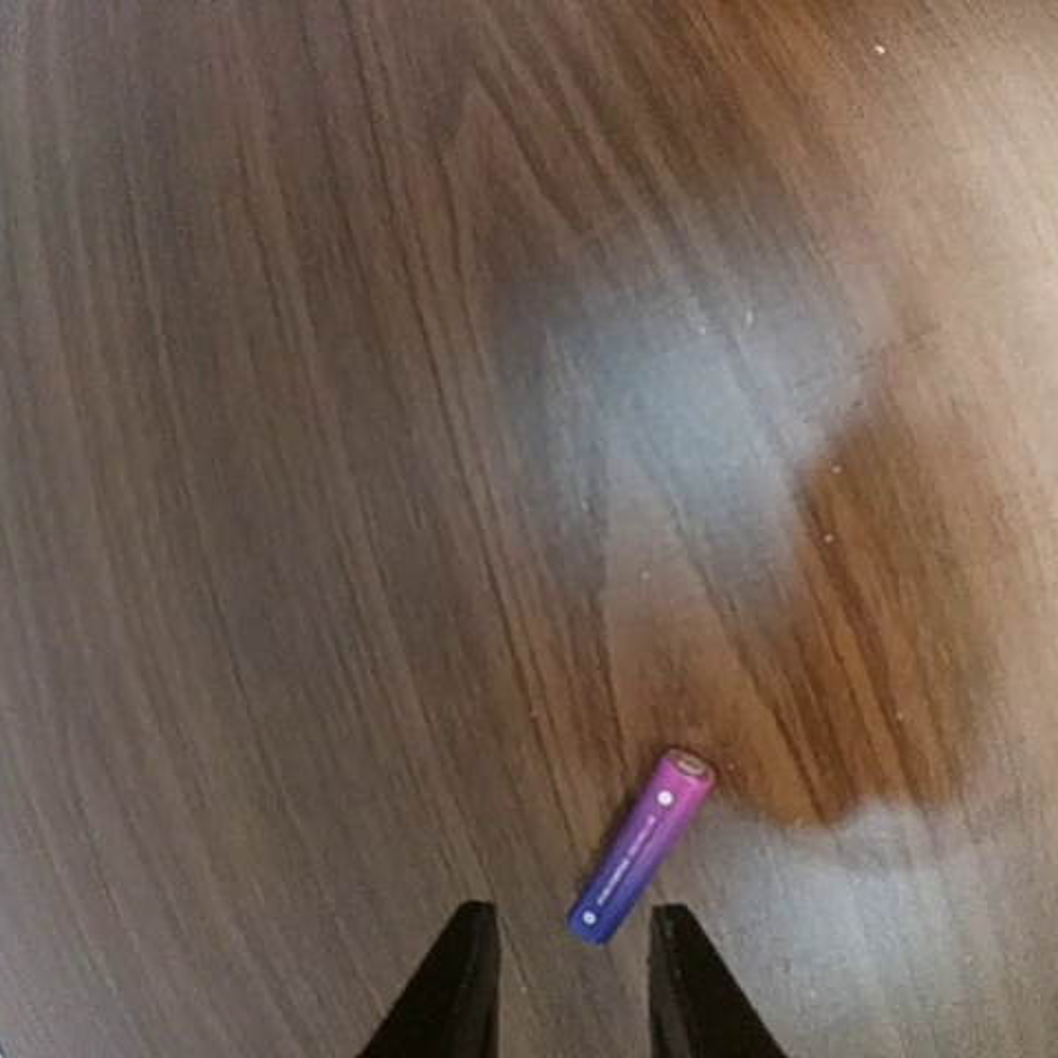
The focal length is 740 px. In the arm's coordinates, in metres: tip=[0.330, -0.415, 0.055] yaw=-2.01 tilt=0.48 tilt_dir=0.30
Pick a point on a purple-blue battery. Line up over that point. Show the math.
Purple-blue battery: at (682, 781)
Where the gripper would land: (642, 826)
Offset right in the image ≈ 0.006 m
Offset up in the image ≈ 0.010 m
Image right, in the arm's axes = (cos(yaw), sin(yaw)) = (cos(-2.01), sin(-2.01)) = (-0.425, -0.905)
Image up, in the arm's axes = (-sin(yaw), cos(yaw)) = (0.905, -0.425)
Move = offset right × image right + offset up × image up = 0.006 × (-0.425, -0.905) + 0.010 × (0.905, -0.425) = (0.007, -0.010) m
New position = tip + move = (0.330, -0.415) + (0.007, -0.010) = (0.337, -0.425) m
Length of the move = √(0.007² + (-0.010)²) = 0.012 m
Lined up to begin with (within 0.02 m)? 0.012 < 0.02, so yes
